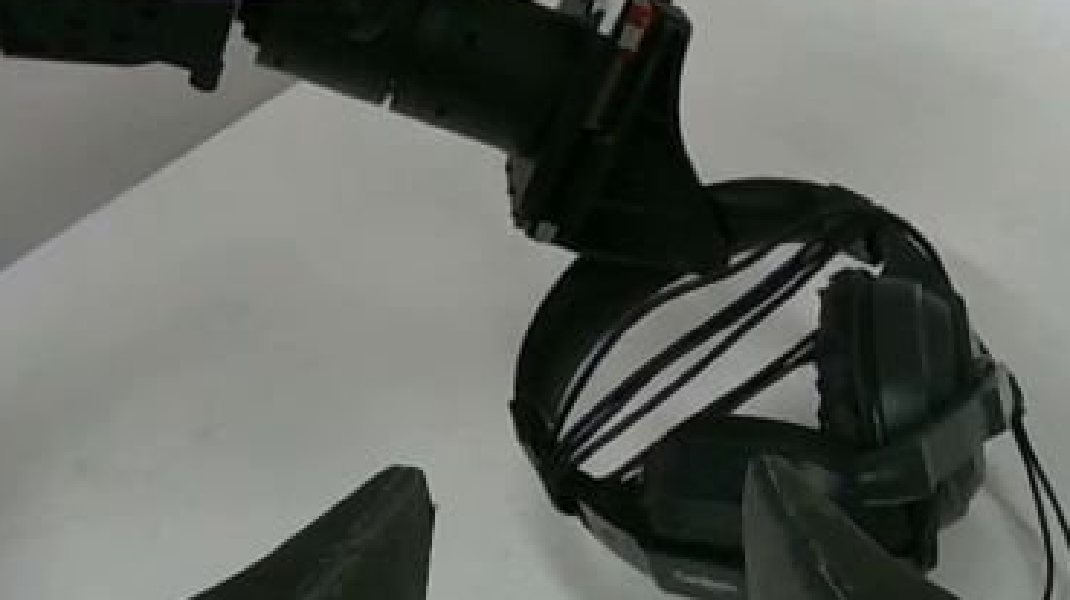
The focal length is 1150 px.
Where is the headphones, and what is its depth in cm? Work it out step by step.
Location: (914, 389)
Opposite edges: (577, 514), (957, 298)
Size in the image = √((957 - 577)² + (514 - 298)²) = 437 px
Real size ≈ 14.8 cm
Distance from the camera = focal length × real size / size in the image = 1150 × 14.8 / 437 = 38.9 cm
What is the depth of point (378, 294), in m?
0.66
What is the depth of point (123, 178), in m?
0.91
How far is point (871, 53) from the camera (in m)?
0.66
